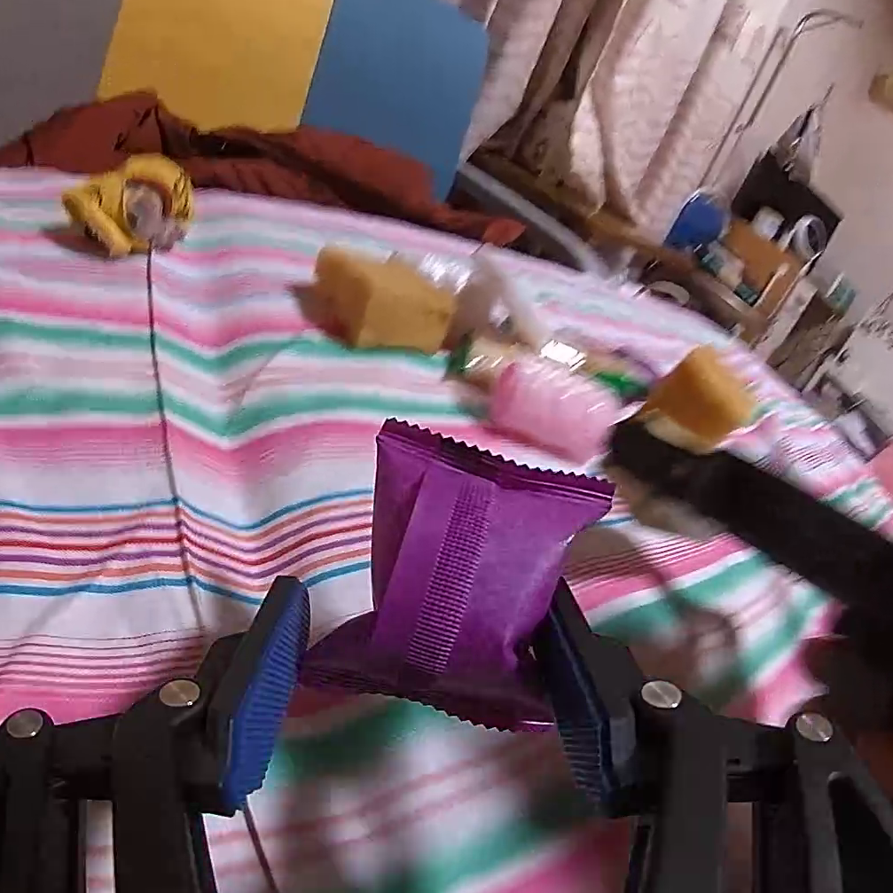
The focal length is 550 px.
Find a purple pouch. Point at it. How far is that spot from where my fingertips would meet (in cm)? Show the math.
Where the fingertips would meet: at (416, 585), depth ≈ 13.1 cm
Purple pouch: at (472, 534), depth ≈ 10.0 cm
Ahead = object depth - fingertip depth = 10.0 - 13.1 = -3.1 cm
Right of the fingertips ≈ 1.0 cm
Down from the fingertips ≈ -1.8 cm
Distance = sqrt(ahead^2 + right^2 + down^2) = sqrt((-3.1)^2 + 1.0^2 + (-1.8)^2) = 3.7 cm
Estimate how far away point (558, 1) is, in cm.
97.3
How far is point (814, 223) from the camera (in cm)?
194.1
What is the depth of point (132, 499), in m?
0.154
